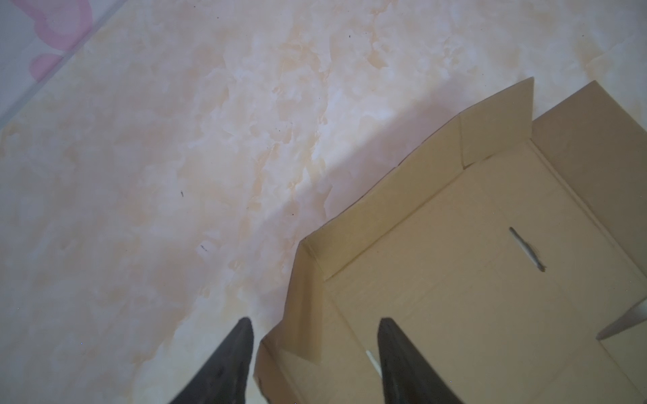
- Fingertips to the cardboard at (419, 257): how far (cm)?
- 12.4 centimetres
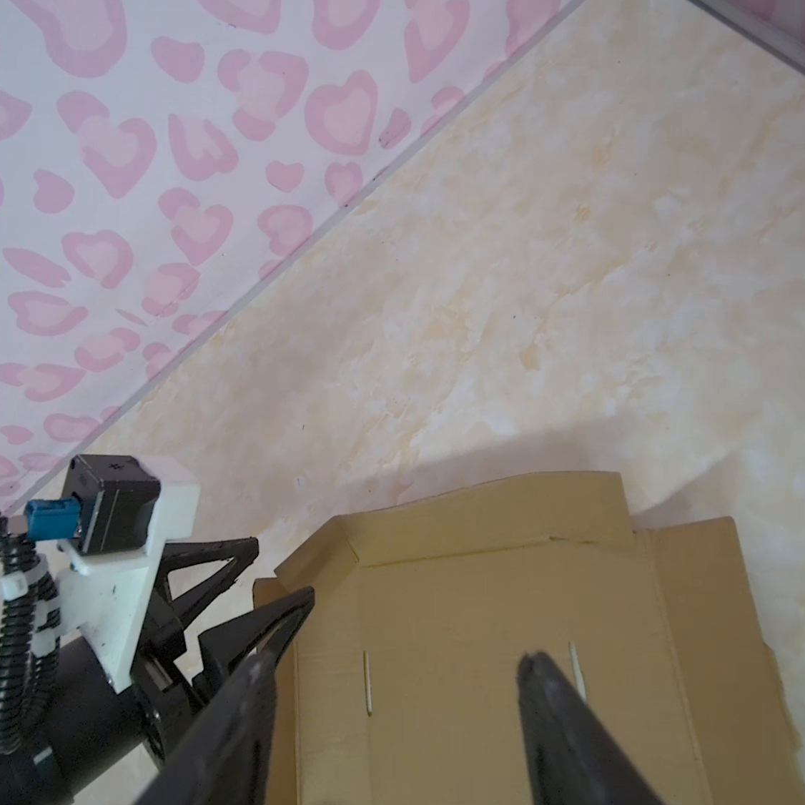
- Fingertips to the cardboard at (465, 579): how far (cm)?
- 25.6 centimetres
